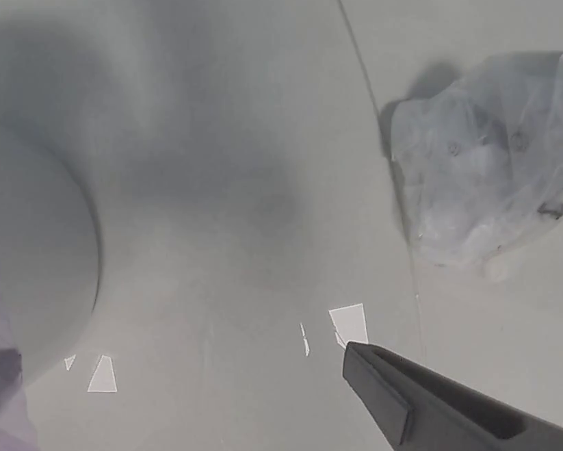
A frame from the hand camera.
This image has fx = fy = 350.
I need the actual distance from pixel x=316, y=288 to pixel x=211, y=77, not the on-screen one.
13.9 centimeters

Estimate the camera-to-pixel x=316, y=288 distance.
20.8 centimeters

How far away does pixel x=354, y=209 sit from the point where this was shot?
20.5 centimeters

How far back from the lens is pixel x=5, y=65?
19.5 centimeters

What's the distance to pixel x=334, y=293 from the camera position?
20.8 centimeters

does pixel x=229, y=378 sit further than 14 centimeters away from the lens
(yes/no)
Yes

